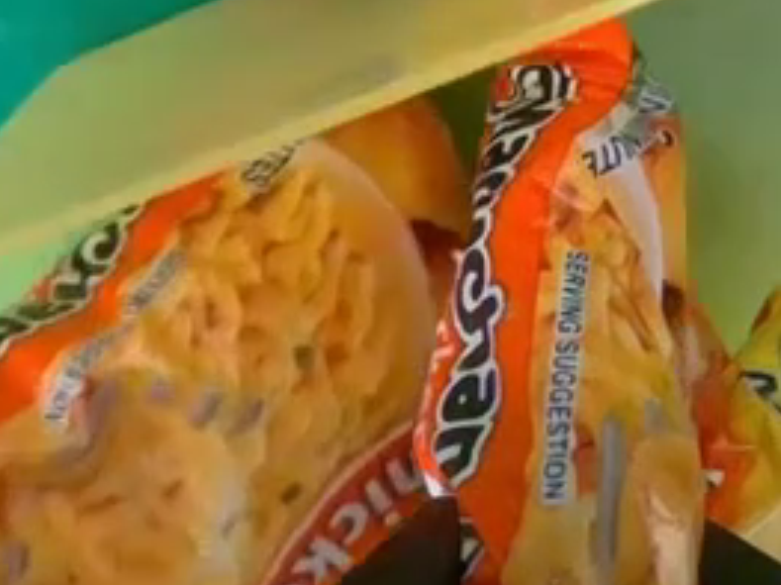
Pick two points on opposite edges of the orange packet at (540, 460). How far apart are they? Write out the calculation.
Actual size ≈ 2.7 cm
Edge pixels: (417, 463), (699, 458)
Apparent size = √((699 - 417)² + (463 - 458)²) = 282 px
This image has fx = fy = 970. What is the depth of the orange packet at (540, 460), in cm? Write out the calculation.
Distance from the camera = focal length × actual size / apparent size = 970 × 2.7 / 282 = 9.3 cm
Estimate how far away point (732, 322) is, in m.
0.20
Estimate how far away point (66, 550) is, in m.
0.10
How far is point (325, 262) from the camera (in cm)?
12.1
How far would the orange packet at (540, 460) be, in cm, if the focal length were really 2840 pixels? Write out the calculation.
Distance from the camera = focal length × actual size / apparent size = 2840 × 2.7 / 282 = 27.2 cm
